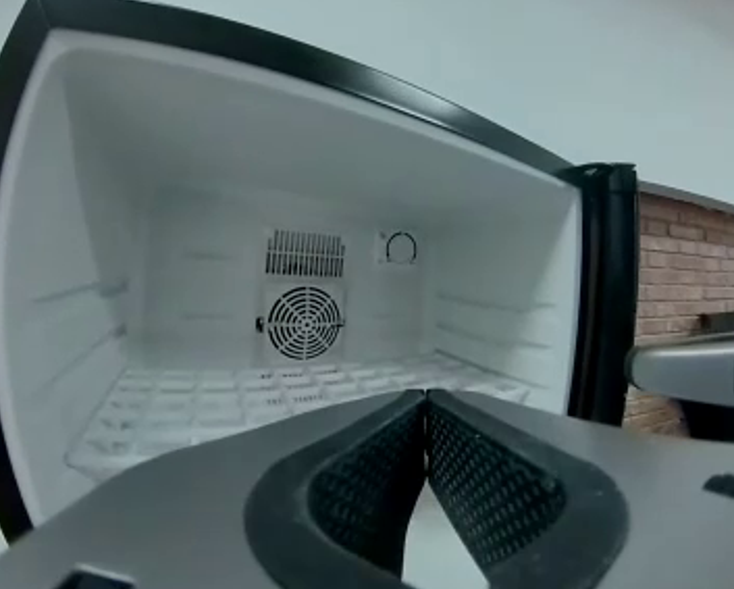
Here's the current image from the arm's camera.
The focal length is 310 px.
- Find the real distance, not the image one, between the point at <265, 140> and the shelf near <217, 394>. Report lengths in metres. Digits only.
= 0.203
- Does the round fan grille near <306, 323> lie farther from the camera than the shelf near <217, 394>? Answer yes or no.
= yes
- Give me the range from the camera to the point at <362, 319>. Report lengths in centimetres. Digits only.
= 38.0
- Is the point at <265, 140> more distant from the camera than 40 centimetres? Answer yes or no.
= no
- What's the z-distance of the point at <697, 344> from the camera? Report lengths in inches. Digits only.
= 4.5
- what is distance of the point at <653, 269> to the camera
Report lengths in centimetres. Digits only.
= 79.6
